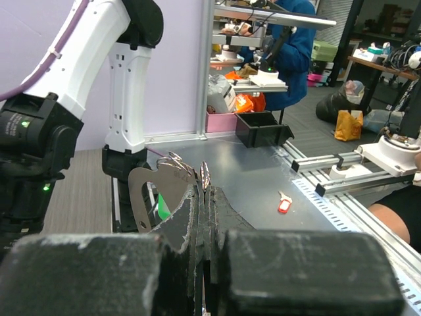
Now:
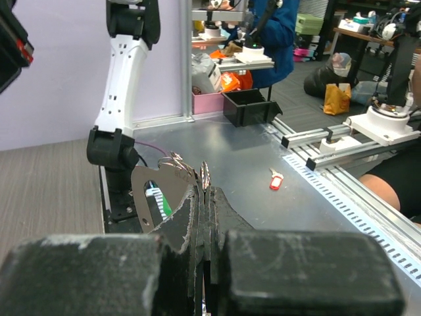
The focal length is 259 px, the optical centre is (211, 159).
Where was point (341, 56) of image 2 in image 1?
[354, 84]
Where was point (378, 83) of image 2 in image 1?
[391, 113]
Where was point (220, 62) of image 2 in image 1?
[234, 83]
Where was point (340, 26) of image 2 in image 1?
[354, 55]
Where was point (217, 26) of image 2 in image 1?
[234, 50]
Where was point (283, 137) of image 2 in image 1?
[294, 161]
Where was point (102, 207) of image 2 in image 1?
[112, 218]
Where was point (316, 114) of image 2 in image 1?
[327, 139]
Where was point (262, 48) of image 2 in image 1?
[277, 72]
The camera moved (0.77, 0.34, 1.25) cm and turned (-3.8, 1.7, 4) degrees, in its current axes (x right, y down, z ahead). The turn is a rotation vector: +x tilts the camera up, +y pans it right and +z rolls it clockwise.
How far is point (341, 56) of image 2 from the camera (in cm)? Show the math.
Same point in image 1: (354, 84)
Lens distortion: small
With the camera's turn undone = (354, 84) rotated by (3.8, -1.7, -4) degrees = (341, 57)
Disparity in y = 57 - 56 = 1 px, too small to triangulate
Depth by eye ≈ 291.6 cm
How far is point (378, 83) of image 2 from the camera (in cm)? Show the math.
Same point in image 1: (391, 113)
Lens distortion: small
With the camera's turn undone = (391, 113) rotated by (3.8, -1.7, -4) degrees = (378, 84)
Disparity in y = 84 - 83 = 1 px, too small to triangulate
Depth by eye ≈ 308.3 cm
